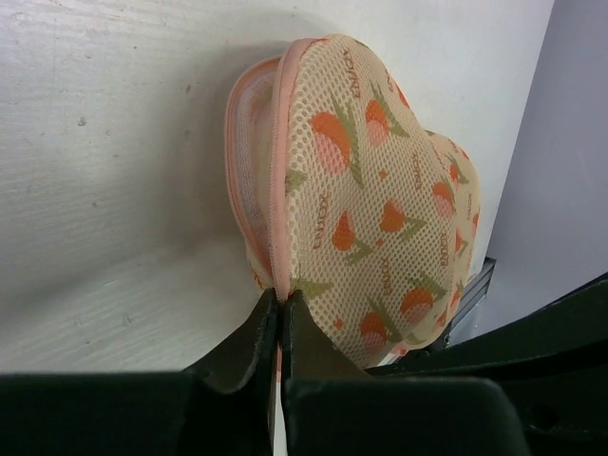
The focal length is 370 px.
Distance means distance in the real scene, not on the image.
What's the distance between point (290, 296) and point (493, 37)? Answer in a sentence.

Taking depth into account, point (290, 296) and point (493, 37) are 37.9 centimeters apart.

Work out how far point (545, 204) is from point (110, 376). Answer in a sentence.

Measured point to point, point (545, 204) and point (110, 376) are 70.5 centimeters apart.

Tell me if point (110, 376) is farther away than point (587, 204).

No

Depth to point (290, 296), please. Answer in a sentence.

In this image, the depth of point (290, 296) is roughly 12.9 centimeters.

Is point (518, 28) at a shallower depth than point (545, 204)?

Yes

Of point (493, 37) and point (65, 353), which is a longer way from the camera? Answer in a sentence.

Of point (493, 37) and point (65, 353), the more remote from the camera is point (493, 37).

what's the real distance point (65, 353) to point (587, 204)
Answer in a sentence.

The direct distance between point (65, 353) and point (587, 204) works out to 68.3 centimeters.

